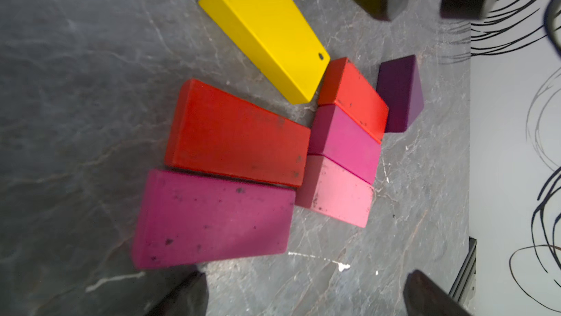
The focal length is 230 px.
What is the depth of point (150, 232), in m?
0.071
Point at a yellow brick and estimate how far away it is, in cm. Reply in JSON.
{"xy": [266, 20], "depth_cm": 9.8}
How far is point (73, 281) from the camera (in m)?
0.070
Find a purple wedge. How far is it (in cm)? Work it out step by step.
Position in the image: (401, 92)
Endpoints: (393, 59), (406, 129)
Apparent span = √((406 − 393)² + (129 − 59)²) = 71 px
Real span ≈ 5.7 cm
Depth = focal length × real span / apparent span = 230 × 5.7 / 71 = 18.5 cm
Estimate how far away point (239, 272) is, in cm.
11.0
